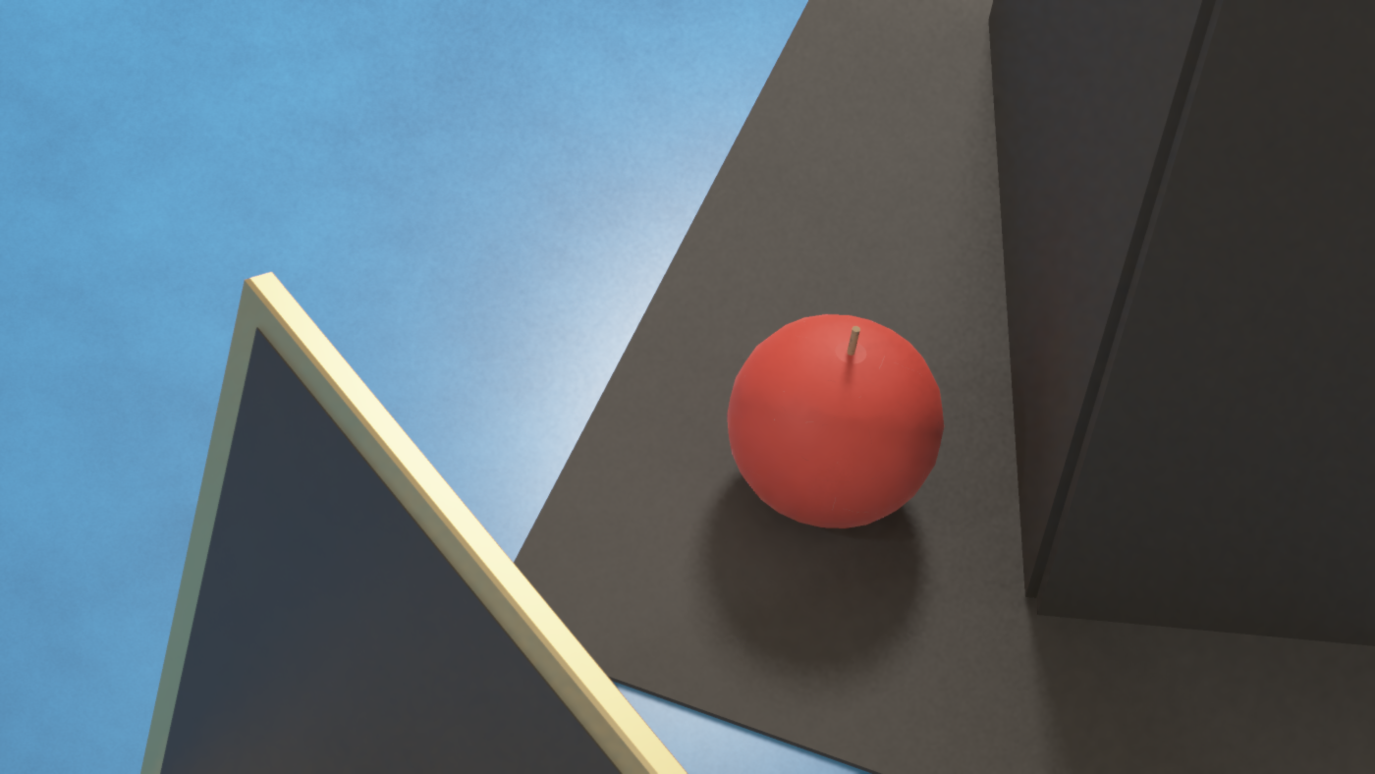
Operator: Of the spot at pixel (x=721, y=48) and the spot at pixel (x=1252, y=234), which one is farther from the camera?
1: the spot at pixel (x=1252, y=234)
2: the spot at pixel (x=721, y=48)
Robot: 2
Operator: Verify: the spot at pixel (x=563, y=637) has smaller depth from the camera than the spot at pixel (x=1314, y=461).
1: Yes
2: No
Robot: 1
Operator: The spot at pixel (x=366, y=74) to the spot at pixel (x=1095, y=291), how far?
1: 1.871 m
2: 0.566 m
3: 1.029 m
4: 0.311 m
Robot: 4
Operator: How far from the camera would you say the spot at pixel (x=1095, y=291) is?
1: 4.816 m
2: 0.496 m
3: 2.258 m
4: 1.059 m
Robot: 4
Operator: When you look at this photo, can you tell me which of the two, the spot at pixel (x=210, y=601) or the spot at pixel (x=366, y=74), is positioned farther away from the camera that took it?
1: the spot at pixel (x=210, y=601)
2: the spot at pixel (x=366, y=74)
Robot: 2
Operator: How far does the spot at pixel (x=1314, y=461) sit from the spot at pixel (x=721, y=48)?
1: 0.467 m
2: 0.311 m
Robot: 2
